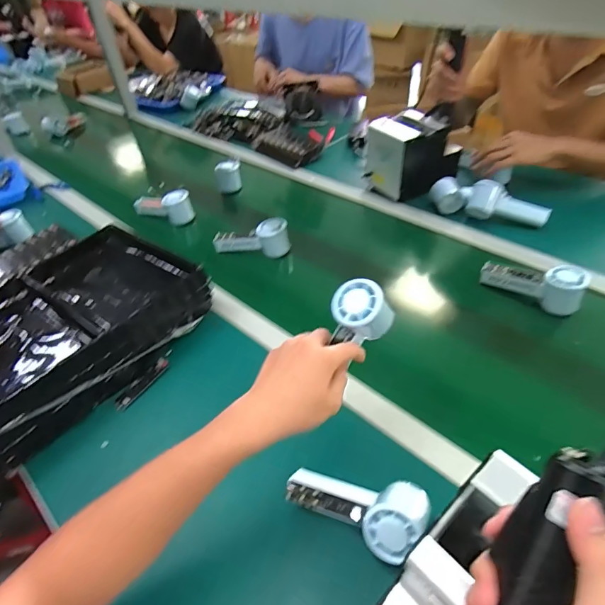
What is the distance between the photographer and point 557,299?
0.65 m

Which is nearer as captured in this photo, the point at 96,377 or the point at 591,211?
the point at 96,377

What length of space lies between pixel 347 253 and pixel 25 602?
5.456 feet

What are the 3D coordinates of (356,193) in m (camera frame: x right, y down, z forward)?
(0.134, -0.268, 1.002)

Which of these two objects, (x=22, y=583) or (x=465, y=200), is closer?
(x=22, y=583)

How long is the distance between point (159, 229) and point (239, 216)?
213mm

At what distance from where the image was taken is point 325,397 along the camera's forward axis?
1.304 feet

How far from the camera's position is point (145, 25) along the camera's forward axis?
1751mm

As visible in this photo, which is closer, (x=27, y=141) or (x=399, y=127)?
(x=399, y=127)

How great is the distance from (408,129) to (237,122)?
0.61 meters

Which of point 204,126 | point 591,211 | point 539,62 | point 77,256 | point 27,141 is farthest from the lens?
point 27,141

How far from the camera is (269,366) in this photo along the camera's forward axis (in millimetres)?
413

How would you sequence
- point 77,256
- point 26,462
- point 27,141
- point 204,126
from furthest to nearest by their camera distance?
point 27,141
point 204,126
point 77,256
point 26,462

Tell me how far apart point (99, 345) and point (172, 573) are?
29.9 centimetres

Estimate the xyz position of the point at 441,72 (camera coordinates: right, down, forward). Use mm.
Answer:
(292, -482, 853)

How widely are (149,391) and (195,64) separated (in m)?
1.76

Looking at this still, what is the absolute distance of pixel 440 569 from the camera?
0.29 metres

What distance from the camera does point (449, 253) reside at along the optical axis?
3.889 feet

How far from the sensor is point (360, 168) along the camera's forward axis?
1.06 m

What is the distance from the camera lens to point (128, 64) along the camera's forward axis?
73.84 inches

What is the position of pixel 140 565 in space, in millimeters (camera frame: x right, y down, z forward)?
(-139, 226, 349)

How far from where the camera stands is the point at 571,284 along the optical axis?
622mm
